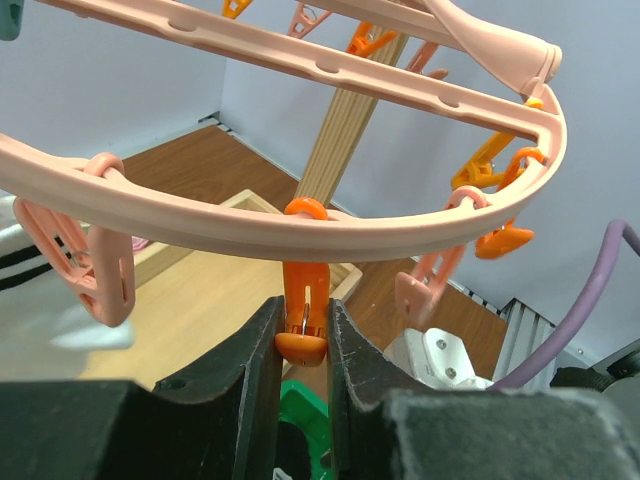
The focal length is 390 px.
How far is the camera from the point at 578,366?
65.8 cm

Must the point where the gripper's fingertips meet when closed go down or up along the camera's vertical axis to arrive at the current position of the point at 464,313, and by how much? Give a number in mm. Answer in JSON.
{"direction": "down", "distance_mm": 97}

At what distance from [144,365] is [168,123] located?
51.4cm

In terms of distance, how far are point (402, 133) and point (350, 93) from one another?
0.28 m

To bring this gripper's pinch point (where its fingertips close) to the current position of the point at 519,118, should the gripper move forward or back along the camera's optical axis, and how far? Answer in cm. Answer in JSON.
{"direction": "forward", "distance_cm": 4.7}

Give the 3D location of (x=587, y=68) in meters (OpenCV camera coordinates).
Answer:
(0.337, -0.226, 0.498)

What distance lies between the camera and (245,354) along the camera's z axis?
0.298 ft

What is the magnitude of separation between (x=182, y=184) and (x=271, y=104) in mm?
257

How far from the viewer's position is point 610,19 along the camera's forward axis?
0.47 m

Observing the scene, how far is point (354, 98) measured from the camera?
0.42 meters

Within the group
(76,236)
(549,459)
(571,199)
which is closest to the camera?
(549,459)

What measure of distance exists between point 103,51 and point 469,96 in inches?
23.88

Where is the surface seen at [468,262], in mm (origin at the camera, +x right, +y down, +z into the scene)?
(267, 36, 733)

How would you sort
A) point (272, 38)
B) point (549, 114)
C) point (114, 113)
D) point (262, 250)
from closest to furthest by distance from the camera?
point (262, 250)
point (272, 38)
point (549, 114)
point (114, 113)

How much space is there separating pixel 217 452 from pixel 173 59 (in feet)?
2.56

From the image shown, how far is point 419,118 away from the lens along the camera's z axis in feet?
2.12

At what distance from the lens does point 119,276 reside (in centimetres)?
13.1

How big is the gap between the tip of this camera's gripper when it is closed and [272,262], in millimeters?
472

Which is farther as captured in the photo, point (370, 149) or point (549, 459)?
point (370, 149)

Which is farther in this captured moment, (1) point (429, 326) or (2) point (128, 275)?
(1) point (429, 326)

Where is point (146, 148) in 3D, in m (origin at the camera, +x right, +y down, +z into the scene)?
(-0.335, -0.176, 0.720)

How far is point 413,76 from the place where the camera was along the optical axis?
0.589ft

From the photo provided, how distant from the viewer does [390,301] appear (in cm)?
63.8

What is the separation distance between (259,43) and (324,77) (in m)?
0.03

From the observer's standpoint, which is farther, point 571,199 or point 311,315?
point 571,199

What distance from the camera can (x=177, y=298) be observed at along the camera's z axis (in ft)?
1.71

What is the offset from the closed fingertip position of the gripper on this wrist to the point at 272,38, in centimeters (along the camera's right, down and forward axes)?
(-1.5, -11.4, 2.1)
